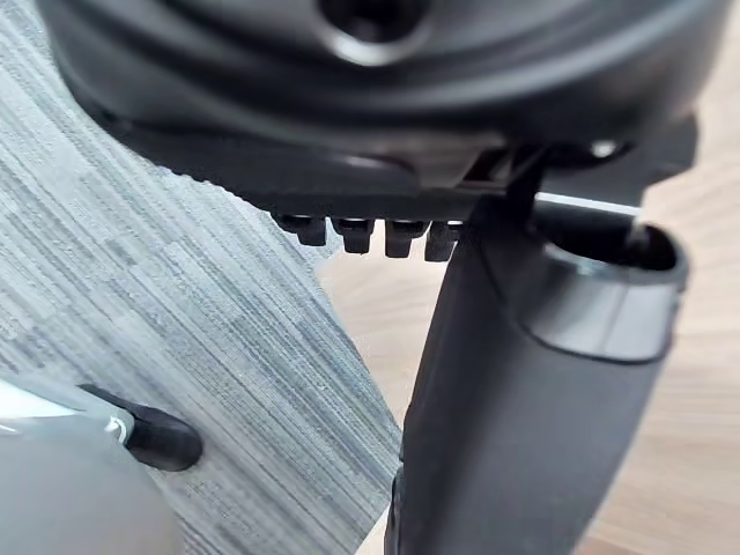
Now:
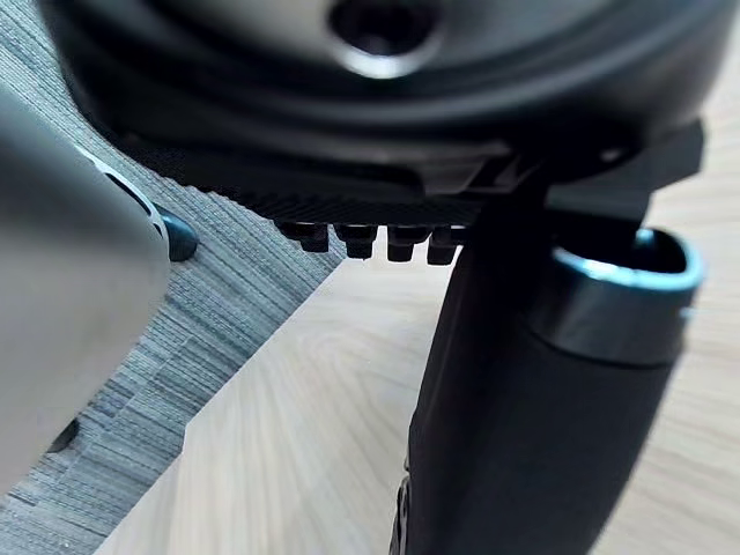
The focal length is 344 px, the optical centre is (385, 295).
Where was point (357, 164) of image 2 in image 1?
on the gripper
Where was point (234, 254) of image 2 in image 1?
[294, 484]
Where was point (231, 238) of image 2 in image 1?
[294, 467]
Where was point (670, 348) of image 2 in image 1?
on the gripper
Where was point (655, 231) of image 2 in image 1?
on the gripper
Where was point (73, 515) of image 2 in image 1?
out of view
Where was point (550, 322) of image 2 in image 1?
on the gripper
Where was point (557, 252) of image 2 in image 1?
on the gripper
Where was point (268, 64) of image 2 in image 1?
on the gripper
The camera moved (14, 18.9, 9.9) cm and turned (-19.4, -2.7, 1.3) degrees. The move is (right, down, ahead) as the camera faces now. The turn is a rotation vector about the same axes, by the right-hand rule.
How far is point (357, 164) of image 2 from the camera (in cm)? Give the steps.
In image 1: it moves with the camera, so can't triangulate
Depth ~ 5.2 cm
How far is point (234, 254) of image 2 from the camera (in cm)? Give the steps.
In image 1: (294, 484)
Lens distortion: small
With the camera's turn undone = (294, 484) rotated by (19.4, 2.7, -1.3) degrees = (323, 352)
Shift in y = 352 - 254 = 98 px
Pixels from centre = 352 - 295 = 57 px
Depth = (focal length * move down - pixels from centre * move ahead) / shift = (344 * 18.9 - 57 * 9.9) / 98 = (6501.6 - 564.3) / 98 = 5937.3 / 98 = 60.6 cm
